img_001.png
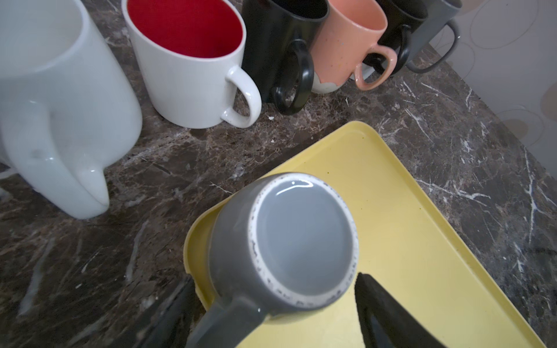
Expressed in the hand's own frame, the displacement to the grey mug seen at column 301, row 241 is 1.2 centimetres right, 2.6 centimetres up and 0.2 centimetres forward.
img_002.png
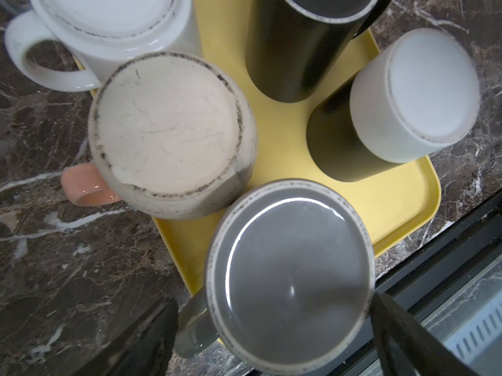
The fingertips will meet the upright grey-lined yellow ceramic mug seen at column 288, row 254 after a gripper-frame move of 0.7 centimetres right, 2.4 centimetres up and 0.7 centimetres forward.
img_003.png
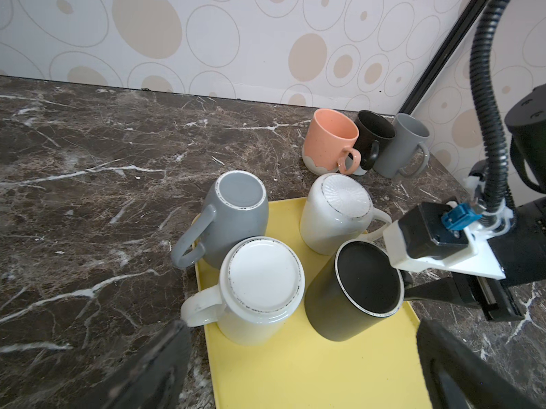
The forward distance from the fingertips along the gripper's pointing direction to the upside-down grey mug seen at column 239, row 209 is 13.9 centimetres.
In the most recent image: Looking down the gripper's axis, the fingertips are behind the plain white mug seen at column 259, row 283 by 9.6 centimetres.
